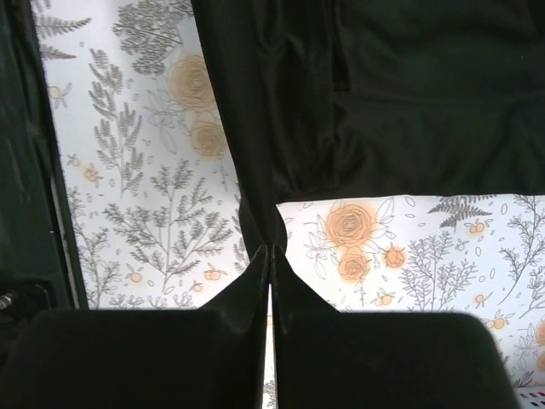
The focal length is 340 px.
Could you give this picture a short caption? Gripper over dark cloth on floral fabric
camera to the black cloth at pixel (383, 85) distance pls That's 10.2 inches.
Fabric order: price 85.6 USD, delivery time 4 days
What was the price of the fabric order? 85.6 USD
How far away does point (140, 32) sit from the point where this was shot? Looks like 9.3 inches.
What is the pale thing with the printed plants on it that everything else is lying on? It looks like a piece of patterned fabric, such as a bed sheet or table cover.
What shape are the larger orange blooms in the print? Roughly round
